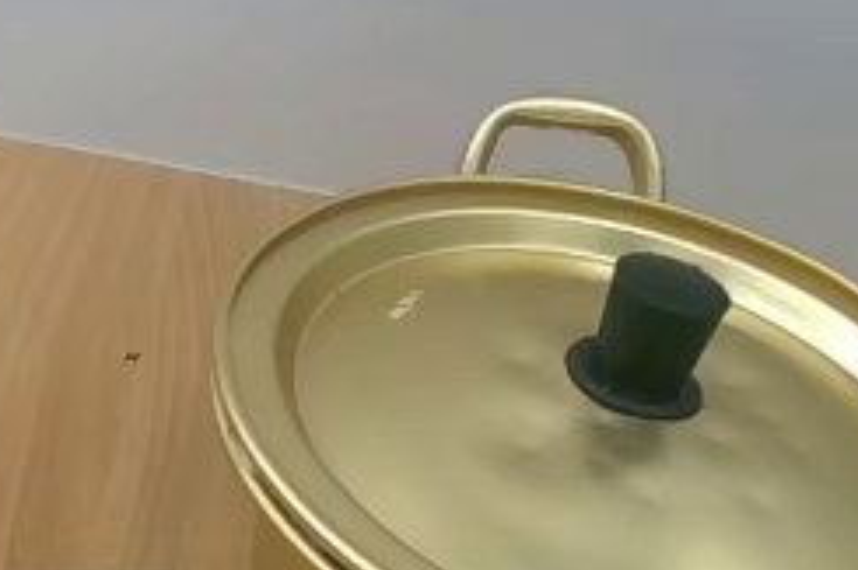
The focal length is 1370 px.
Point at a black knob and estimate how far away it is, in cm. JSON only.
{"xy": [667, 305], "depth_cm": 25.6}
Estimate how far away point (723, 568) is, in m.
0.235
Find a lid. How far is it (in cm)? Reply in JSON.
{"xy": [744, 480], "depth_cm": 25.2}
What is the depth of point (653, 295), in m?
0.258
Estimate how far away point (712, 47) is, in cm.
44.2
